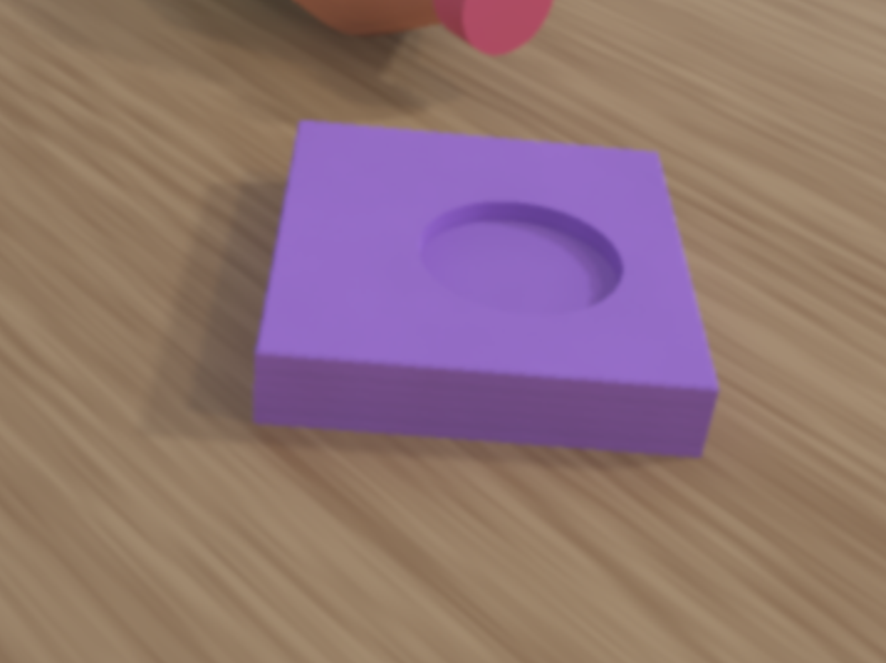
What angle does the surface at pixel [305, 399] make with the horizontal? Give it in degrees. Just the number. 90
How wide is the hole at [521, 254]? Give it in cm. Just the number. 4.3
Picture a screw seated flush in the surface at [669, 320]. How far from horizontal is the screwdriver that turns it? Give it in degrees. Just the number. 90
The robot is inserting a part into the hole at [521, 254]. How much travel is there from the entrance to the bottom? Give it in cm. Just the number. 0.5
